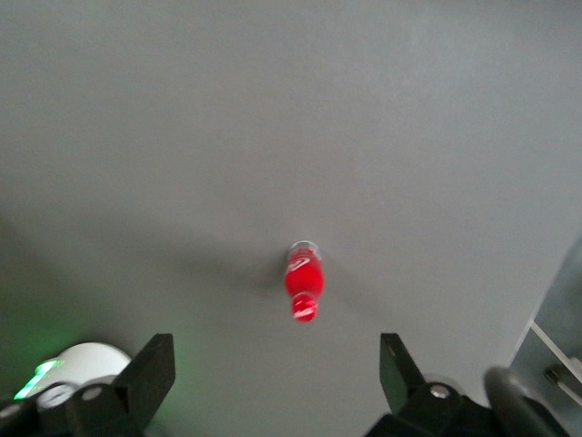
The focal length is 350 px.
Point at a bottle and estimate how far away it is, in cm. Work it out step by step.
Location: (304, 273)
Edge pixels: (285, 281), (324, 281)
Apparent size = 324 - 285 = 39 px
Real size ~ 5.0 cm
Distance = focal length * real size / apparent size = 350 * 5.0 / 39 = 44.9 cm
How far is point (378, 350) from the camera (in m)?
0.595
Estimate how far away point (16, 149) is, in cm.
51.6
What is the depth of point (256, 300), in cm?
57.4
